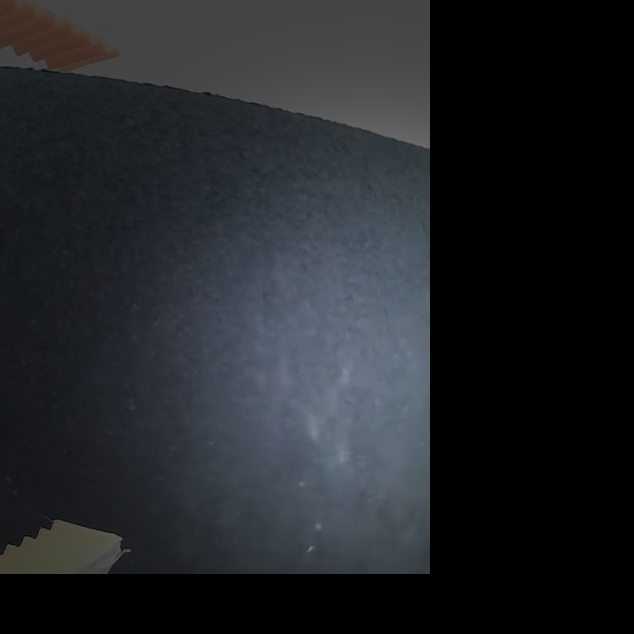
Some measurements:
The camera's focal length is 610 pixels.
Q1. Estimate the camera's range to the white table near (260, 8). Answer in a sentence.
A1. Along the camera's viewing axis, the white table near (260, 8) is 43.7 centimetres out.

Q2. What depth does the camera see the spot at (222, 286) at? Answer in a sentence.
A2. The camera sees the spot at (222, 286) at a depth of 37.5 centimetres.

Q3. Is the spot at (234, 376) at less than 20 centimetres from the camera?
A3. nope

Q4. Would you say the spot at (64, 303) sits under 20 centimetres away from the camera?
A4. nope

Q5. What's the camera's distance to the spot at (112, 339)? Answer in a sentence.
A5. The spot at (112, 339) appears at a camera distance of 34.1 centimetres.

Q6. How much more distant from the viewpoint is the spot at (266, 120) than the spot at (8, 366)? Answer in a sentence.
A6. Relative to the spot at (8, 366), the spot at (266, 120) is further back by 9.2 centimetres.

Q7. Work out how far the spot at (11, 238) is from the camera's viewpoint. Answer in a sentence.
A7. In camera coordinates, the spot at (11, 238) has a depth of 32.3 centimetres.

